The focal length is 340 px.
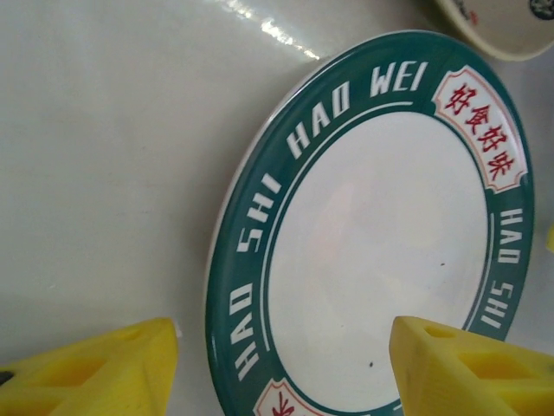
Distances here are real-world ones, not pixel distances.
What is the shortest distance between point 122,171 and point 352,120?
7.8 cm

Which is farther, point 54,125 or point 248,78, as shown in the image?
point 248,78

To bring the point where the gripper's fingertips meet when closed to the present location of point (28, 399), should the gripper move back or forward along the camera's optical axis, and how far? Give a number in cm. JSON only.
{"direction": "back", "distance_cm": 3.5}

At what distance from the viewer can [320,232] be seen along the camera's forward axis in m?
0.125

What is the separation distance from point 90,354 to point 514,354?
8.8cm

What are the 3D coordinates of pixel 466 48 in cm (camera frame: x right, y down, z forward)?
(7.4, -6.2, 13.2)

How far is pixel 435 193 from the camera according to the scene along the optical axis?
0.511ft

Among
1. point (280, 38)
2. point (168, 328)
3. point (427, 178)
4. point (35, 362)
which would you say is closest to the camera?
point (35, 362)

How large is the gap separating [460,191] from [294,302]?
0.101 metres

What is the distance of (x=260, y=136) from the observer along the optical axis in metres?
0.093

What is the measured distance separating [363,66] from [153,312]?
0.336 ft

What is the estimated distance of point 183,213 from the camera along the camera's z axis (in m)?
0.104

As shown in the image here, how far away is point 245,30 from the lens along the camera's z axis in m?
0.106

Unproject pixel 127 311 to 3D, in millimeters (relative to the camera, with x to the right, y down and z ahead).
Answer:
(-44, 31, 100)

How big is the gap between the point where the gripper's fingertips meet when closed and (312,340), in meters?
0.041

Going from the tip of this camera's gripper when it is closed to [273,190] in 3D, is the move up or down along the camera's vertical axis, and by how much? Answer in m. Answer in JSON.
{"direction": "up", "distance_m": 0.040}

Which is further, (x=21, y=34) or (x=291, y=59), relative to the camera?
(x=291, y=59)

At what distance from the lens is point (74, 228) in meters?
0.091

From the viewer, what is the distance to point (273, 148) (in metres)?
0.099

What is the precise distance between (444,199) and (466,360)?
0.104 metres

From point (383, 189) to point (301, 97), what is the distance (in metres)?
0.059

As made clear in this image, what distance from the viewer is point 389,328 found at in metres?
0.153

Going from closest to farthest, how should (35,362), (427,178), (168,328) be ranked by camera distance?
1. (35,362)
2. (168,328)
3. (427,178)

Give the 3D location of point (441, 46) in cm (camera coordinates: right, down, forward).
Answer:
(6.1, -6.0, 12.6)

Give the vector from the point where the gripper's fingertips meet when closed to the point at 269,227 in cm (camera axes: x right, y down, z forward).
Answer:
(-0.4, -2.8, 1.6)

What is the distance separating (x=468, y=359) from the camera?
70 mm
